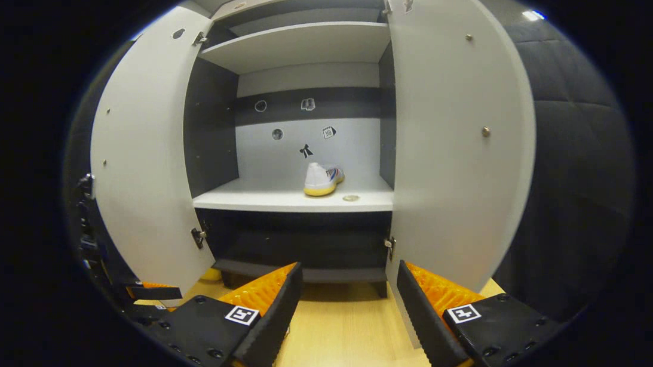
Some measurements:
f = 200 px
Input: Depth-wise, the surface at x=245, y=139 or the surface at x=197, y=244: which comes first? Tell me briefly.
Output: Going with the surface at x=197, y=244.
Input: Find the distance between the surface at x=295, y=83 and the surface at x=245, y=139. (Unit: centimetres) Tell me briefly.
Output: Estimated: 27.3 cm.
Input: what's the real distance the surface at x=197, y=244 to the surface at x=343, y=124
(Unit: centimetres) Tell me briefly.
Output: About 57.1 cm.
